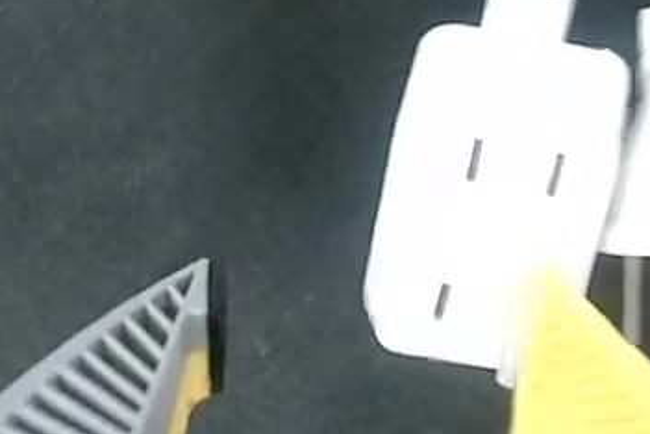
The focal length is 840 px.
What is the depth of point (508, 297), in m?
0.12
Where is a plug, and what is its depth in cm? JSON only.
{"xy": [504, 153], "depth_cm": 11.6}
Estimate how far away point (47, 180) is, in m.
0.15
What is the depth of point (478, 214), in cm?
11.6
